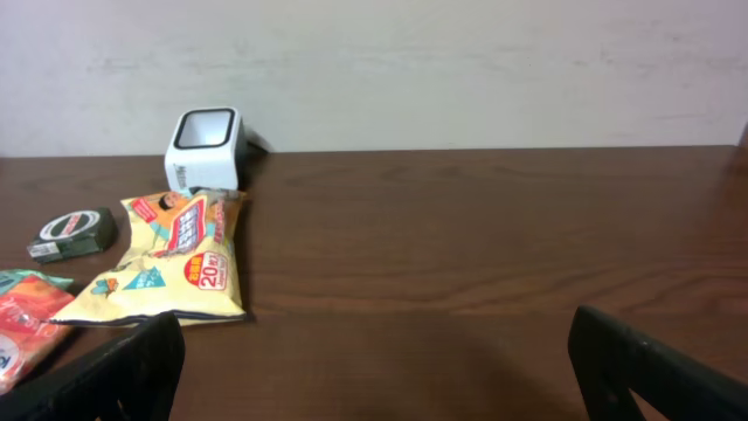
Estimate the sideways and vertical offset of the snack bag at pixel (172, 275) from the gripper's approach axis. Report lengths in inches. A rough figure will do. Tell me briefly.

It's 6 in left and 4 in down.

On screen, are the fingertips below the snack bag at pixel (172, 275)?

Yes.

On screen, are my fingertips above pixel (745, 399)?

Yes.

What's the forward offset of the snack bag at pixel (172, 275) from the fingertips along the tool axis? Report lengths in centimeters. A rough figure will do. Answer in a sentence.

Measured along the approach axis, the fingertips are short of the snack bag at pixel (172, 275) by 18 cm.

